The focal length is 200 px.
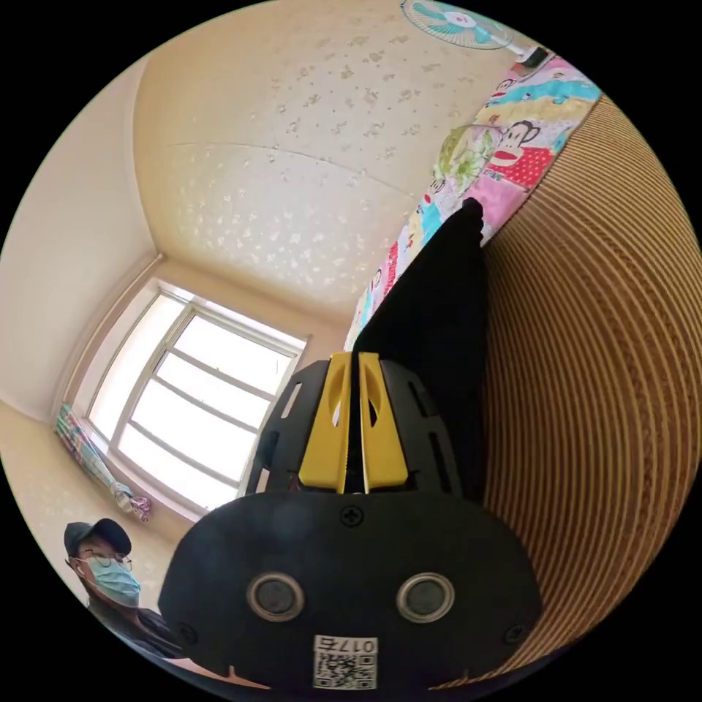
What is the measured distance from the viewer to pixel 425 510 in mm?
45

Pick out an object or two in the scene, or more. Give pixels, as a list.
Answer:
- black pants [439, 307]
- window [197, 409]
- cartoon-print bedsheet [504, 161]
- fan [457, 22]
- bamboo mat [607, 380]

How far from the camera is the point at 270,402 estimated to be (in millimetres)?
2064

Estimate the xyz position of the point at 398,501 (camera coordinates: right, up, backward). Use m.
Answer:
(0.013, -0.039, -0.048)

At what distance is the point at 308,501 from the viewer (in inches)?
1.89

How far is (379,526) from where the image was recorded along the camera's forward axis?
42mm

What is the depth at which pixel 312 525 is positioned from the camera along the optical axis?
42mm

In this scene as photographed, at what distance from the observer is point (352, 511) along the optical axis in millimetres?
47

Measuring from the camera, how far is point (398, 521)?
1.71 inches

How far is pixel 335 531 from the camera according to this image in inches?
1.63

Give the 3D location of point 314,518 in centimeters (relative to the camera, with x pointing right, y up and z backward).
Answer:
(-1.0, -4.2, -4.4)
